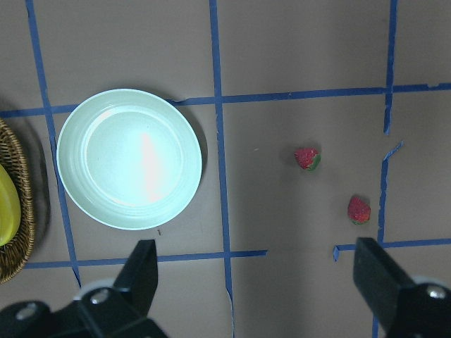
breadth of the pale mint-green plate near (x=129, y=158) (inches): 7.8
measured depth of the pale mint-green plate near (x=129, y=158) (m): 0.470
